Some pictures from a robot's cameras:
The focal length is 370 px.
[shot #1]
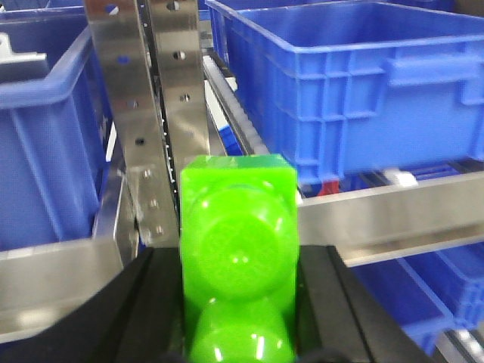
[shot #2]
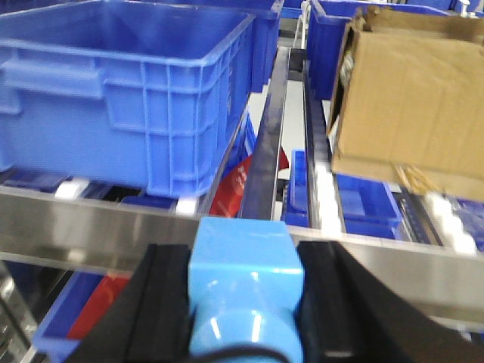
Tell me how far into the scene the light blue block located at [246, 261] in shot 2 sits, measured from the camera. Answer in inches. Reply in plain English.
About 3.6 inches.

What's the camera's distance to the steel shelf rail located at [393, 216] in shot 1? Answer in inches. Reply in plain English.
Looks like 18.3 inches.

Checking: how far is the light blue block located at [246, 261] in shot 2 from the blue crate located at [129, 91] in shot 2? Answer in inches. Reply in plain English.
Best guess: 12.7 inches.

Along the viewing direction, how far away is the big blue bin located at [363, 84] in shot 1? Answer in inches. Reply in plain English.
16.1 inches.

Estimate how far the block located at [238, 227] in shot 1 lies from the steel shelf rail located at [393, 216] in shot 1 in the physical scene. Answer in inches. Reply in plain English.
roughly 16.7 inches

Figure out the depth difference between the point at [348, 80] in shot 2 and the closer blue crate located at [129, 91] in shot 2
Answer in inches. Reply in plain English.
Around 3.0 inches deeper.

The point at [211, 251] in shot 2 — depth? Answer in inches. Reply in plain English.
3.8 inches, roughly.

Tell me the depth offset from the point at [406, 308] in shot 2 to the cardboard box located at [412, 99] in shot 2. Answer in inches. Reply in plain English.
The gap is 14.2 inches.

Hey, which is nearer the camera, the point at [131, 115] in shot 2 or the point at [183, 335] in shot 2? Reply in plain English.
The point at [183, 335] in shot 2, it seems.

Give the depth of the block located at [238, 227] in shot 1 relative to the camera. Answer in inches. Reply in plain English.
3.6 inches or so.

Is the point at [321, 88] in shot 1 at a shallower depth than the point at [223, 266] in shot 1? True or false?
false

